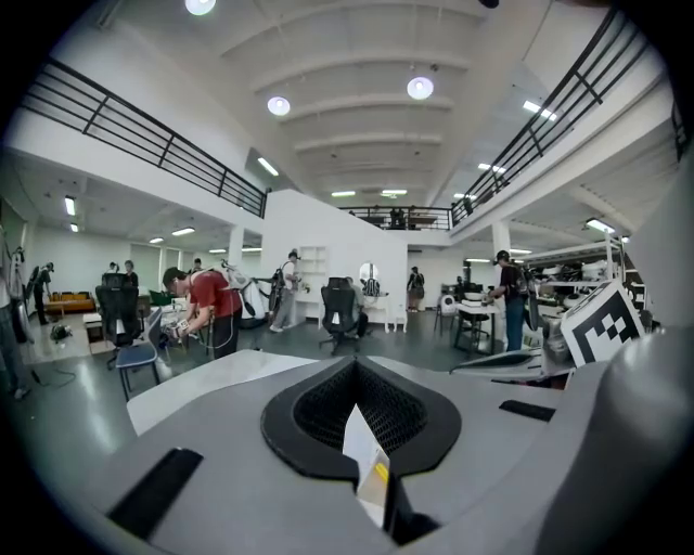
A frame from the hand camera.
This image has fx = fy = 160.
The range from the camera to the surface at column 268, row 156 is 153 in.
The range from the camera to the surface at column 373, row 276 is 143 in.
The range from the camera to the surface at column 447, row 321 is 153 in.
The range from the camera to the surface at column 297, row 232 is 149 in.
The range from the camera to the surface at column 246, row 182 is 129 in.
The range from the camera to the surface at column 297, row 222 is 149 in.
